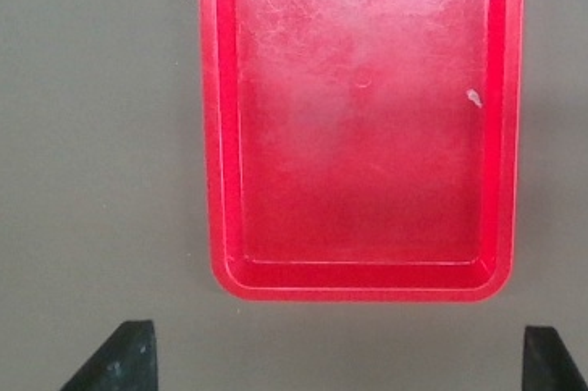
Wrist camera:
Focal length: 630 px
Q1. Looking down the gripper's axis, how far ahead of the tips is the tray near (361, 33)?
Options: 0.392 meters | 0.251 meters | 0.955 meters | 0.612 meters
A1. 0.392 meters

